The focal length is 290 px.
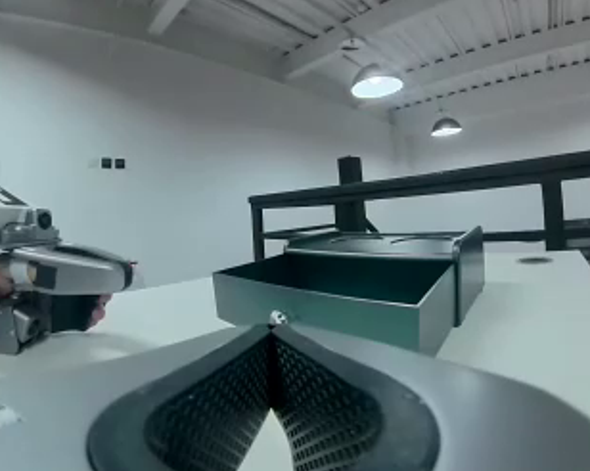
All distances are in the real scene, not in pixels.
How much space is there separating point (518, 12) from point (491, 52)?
88.0cm

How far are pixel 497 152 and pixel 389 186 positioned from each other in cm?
511.3

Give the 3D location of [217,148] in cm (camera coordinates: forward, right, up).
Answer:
(306.4, -87.1, 97.0)

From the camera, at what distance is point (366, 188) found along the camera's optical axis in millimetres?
1247

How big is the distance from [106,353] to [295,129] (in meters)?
3.924

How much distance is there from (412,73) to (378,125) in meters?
1.263

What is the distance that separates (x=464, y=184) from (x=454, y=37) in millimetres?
3686

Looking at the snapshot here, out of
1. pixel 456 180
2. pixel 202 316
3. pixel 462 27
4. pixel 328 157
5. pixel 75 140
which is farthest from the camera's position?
pixel 328 157

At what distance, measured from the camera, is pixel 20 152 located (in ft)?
5.776

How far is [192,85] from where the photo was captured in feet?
9.060

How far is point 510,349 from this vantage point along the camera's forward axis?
0.789ft

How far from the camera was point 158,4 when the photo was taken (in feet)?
6.691

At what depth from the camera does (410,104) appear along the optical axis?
5.572 metres

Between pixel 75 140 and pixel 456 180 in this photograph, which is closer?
pixel 456 180

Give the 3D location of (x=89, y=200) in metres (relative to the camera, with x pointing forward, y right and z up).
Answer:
(2.233, -1.855, 0.268)

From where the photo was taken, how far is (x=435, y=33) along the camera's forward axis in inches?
120.40

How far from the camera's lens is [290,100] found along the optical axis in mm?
3729

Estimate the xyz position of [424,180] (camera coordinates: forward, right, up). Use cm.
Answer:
(103.0, 48.6, 19.3)

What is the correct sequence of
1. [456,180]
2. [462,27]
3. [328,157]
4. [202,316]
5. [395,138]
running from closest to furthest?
[202,316] < [456,180] < [462,27] < [328,157] < [395,138]

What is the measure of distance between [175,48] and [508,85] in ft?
18.679

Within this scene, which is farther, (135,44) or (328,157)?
(328,157)

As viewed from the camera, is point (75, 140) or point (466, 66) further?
point (466, 66)

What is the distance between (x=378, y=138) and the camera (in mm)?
5254
